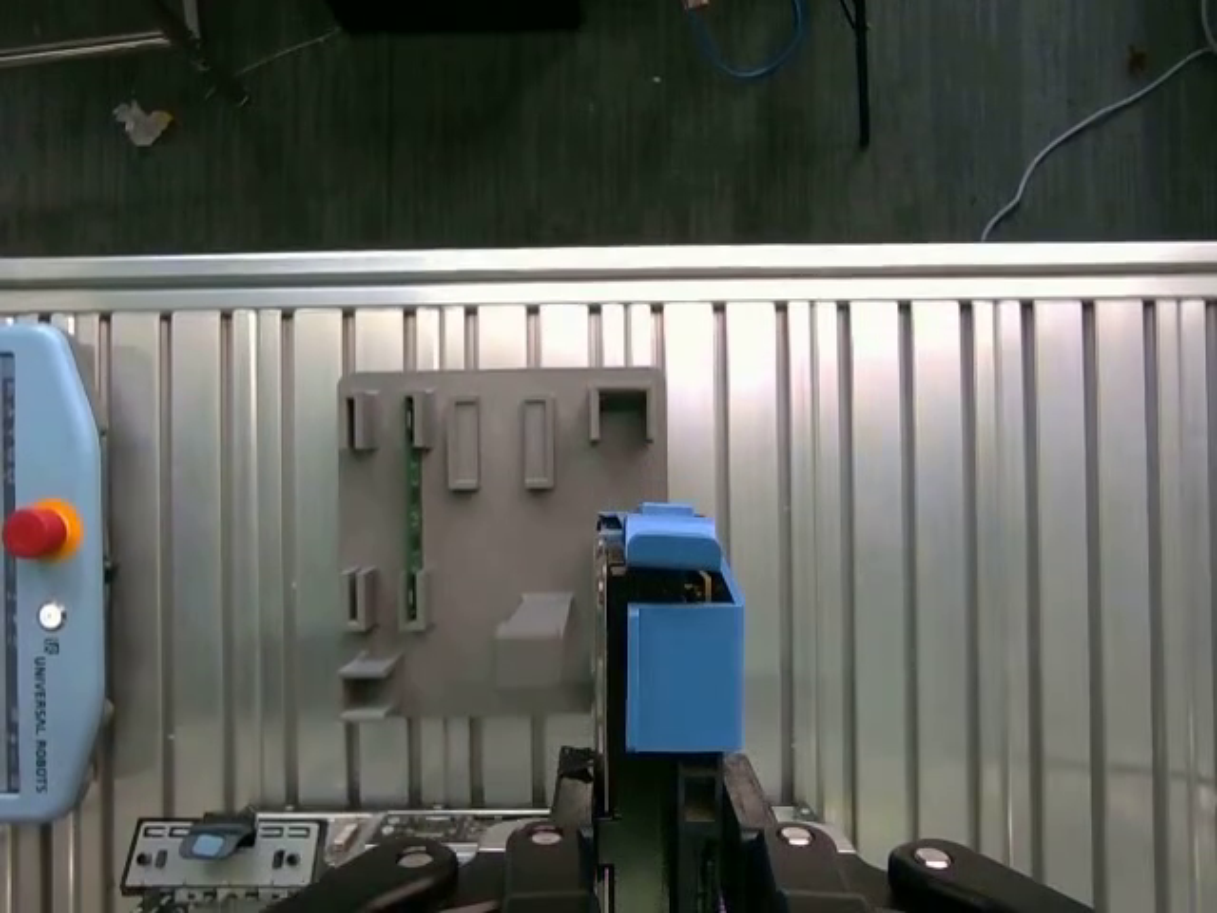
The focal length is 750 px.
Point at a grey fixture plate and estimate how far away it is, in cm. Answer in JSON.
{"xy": [499, 543], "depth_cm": 47.0}
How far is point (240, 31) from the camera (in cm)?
130.3
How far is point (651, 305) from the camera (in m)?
0.484
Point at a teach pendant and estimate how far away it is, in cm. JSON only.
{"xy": [38, 630], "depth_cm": 43.6}
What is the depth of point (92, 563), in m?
0.437
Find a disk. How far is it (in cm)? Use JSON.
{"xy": [676, 649], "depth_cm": 12.4}
